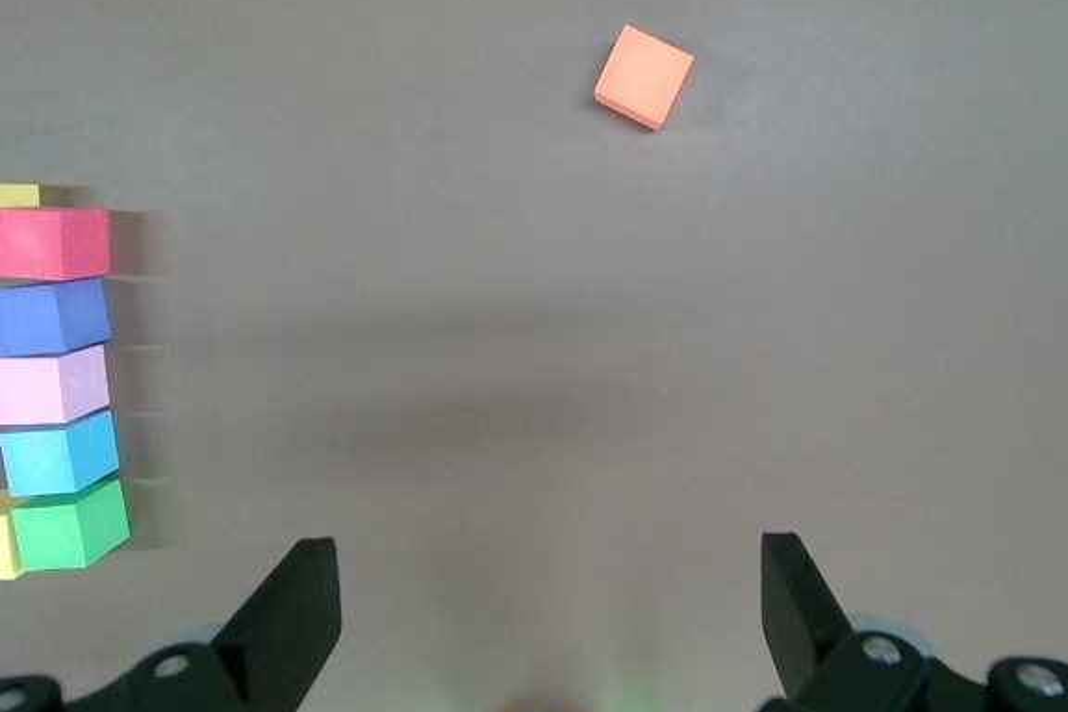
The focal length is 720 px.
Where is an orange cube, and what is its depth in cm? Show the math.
Position in the image: (640, 80)
Edge pixels: (624, 114), (659, 42)
Apparent span = sqrt((659 - 624)^2 + (114 - 42)^2) = 80 px
Physical span: about 6.3 cm
Distance = focal length * physical span / apparent span = 720 * 6.3 / 80 = 56.7 cm
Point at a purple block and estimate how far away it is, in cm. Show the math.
Position in the image: (63, 386)
Edge pixels: (48, 356), (57, 424)
Apparent span = sqrt((57 - 48)^2 + (424 - 356)^2) = 69 px
Physical span: about 6.2 cm
Distance = focal length * physical span / apparent span = 720 * 6.2 / 69 = 64.7 cm
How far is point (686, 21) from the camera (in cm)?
62.9
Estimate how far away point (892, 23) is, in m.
0.625
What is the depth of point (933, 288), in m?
0.655
